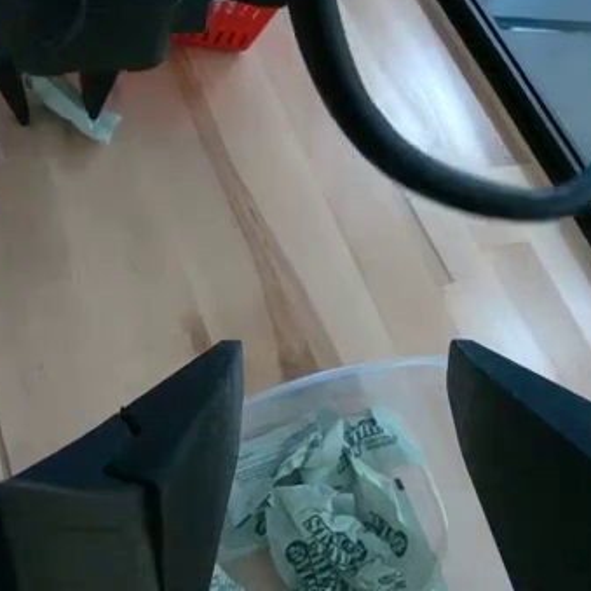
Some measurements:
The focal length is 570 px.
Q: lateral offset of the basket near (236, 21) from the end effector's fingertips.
4.8 centimeters left
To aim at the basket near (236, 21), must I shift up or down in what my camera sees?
up
